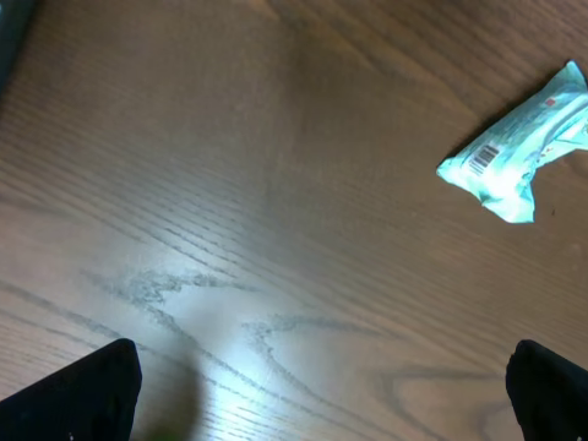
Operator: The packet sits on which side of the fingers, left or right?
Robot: Right.
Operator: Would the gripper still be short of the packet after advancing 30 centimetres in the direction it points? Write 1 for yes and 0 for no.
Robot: 0
